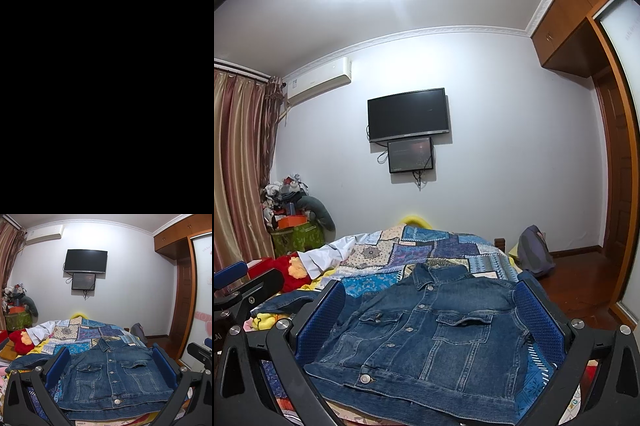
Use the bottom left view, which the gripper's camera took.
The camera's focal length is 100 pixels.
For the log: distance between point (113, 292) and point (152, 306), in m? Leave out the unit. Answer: 0.935
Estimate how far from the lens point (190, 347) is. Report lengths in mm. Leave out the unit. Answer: 108
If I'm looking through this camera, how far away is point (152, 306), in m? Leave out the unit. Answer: 2.037
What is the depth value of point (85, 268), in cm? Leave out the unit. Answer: 156.3
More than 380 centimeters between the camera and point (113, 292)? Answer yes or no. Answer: No.
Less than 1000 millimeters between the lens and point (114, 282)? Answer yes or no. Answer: No.
